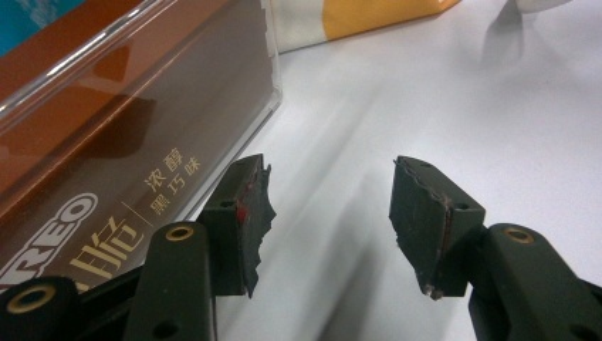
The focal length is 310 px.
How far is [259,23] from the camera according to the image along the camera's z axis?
0.116m

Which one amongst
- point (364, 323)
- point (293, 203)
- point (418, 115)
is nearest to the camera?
point (364, 323)

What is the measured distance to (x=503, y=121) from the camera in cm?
14.7

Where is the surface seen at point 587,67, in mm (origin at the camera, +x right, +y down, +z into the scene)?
(152, -54, 162)

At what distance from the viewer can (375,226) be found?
0.405ft

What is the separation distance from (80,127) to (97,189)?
1.8 cm

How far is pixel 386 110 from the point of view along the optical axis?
153 millimetres

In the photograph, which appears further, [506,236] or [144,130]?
[144,130]

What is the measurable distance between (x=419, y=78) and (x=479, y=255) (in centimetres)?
12.1

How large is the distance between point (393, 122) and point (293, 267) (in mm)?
83

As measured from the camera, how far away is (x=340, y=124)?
15.0 centimetres

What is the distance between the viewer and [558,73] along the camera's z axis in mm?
160

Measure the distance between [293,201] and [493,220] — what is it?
81mm

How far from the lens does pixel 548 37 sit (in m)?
0.174

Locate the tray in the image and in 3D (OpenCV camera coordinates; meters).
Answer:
(152, 91), at (-0.041, -0.022, 0.086)

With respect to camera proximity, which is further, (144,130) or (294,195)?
(294,195)

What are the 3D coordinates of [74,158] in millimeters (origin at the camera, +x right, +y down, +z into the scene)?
(-54, -3, 73)

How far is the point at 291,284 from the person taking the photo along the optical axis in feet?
0.372
